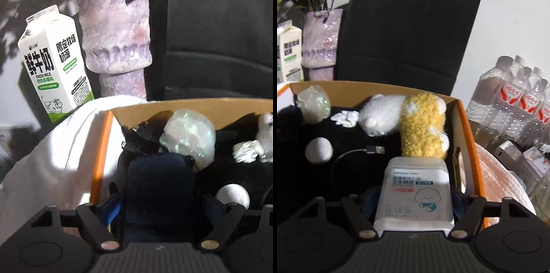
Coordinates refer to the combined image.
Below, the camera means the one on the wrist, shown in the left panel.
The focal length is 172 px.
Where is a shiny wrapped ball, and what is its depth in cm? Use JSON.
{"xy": [190, 137], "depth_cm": 16.1}
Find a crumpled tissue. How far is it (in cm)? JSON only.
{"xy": [247, 149], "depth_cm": 17.6}
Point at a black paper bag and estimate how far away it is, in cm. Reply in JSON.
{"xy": [231, 46], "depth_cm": 20.0}
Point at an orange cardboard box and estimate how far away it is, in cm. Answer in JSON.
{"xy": [101, 147], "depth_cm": 15.7}
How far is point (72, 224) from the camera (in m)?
0.08
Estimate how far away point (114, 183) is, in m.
0.17
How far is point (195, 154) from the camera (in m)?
0.16
